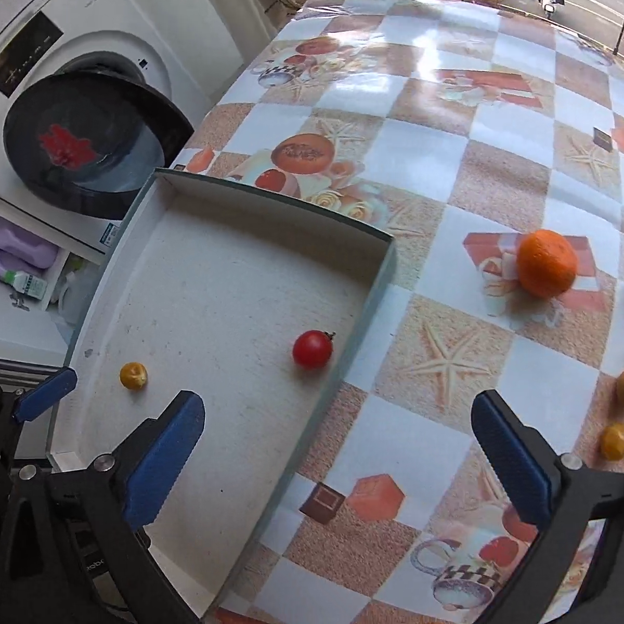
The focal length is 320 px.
From the camera's view, which of right or left makes the statement 'the red cherry tomato at (314, 346) lies to the ___ of the orange at (545, 263)' true?
A. left
B. right

A

Would nudging the red cherry tomato at (314, 346) leftward in the camera's view give it more room from the orange at (545, 263)?
A. yes
B. no

A

